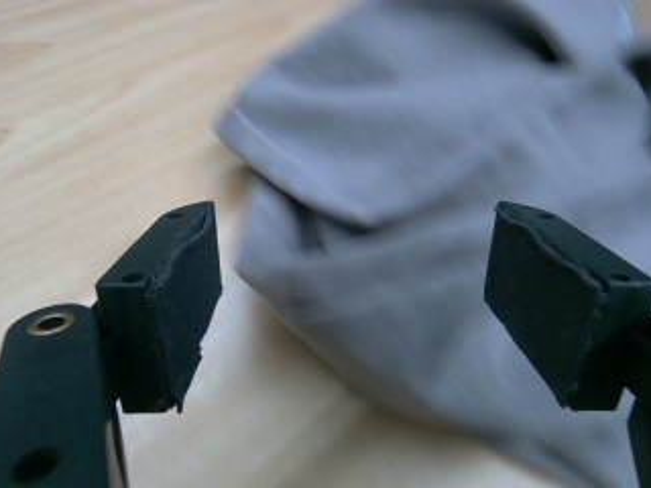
how far away is the surface at (531, 303) from the camera in this shot Answer: 0.09 m
Estimate how far from the lens the surface at (210, 161) is. Answer: 0.22 m
Give me the range from the camera to the surface at (80, 234). Answer: 0.18 m
What's the camera's distance to the surface at (15, 147)? Answer: 0.21 m
How far is it from the surface at (584, 389) over to the surface at (15, 147)? Answer: 0.24 m
please estimate depth for the surface at (357, 464) Answer: 0.14 m
Which is nearer to us in this shot, the surface at (584, 389) or the surface at (259, 468)? Answer: The surface at (584, 389)
